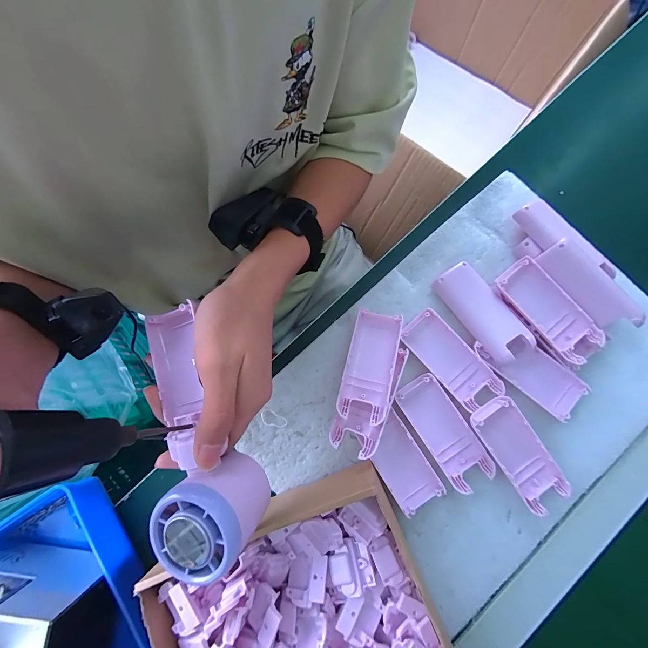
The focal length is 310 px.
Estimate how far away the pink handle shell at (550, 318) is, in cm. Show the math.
Edges: (509, 268), (591, 355)
Real size ≈ 11.3 cm
Size in pixels = sqrt((591 - 509)^2 + (355 - 268)^2) = 120 px
Distance = focal length * real size / size in pixels = 310 * 11.3 / 120 = 29.2 cm
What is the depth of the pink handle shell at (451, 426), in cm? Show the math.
Edges: (401, 388), (472, 492)
Real size ≈ 11.7 cm
Size in pixels = sqrt((472 - 401)^2 + (492 - 388)^2) = 126 px
Distance = focal length * real size / size in pixels = 310 * 11.7 / 126 = 28.8 cm
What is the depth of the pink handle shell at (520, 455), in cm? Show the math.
Edges: (475, 411), (546, 514)
Real size ≈ 11.1 cm
Size in pixels = sqrt((546 - 475)^2 + (514 - 411)^2) = 125 px
Distance = focal length * real size / size in pixels = 310 * 11.1 / 125 = 27.5 cm
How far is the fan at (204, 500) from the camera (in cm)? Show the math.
Edges: (191, 301), (197, 586)
Real size ≈ 19.3 cm
Size in pixels = sqrt((197 - 191)^2 + (586 - 301)^2) = 285 px
Distance = focal length * real size / size in pixels = 310 * 19.3 / 285 = 21.0 cm
